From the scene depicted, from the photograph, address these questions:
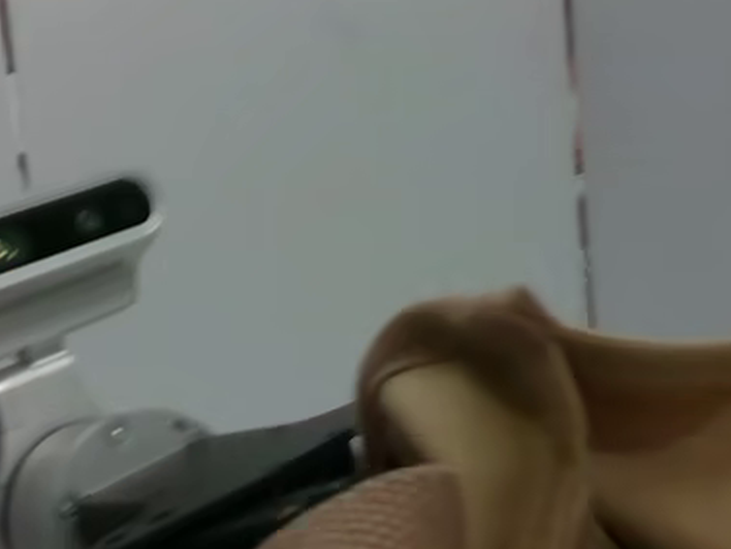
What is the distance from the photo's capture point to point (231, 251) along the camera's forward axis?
820mm

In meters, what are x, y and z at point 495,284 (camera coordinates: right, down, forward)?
(0.097, 0.007, 0.877)

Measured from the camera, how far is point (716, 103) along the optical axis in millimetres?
760

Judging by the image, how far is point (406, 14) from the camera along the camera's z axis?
0.84 m

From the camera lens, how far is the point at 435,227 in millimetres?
861

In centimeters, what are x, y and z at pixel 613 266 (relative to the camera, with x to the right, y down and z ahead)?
(18.5, -0.6, 88.0)

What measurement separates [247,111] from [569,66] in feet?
0.81

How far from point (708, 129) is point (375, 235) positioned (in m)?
0.24

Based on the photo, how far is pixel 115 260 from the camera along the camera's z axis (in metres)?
0.32

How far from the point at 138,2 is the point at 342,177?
0.18 metres

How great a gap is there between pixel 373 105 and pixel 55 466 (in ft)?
1.95

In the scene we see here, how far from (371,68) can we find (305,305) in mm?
176

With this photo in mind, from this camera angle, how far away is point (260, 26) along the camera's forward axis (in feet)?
2.67

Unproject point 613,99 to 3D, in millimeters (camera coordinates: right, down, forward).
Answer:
(178, -125, 848)

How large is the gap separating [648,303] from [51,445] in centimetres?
63.0

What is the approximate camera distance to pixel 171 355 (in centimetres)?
81.4

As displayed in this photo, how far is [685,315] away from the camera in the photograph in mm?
821

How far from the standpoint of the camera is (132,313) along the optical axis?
0.81 m
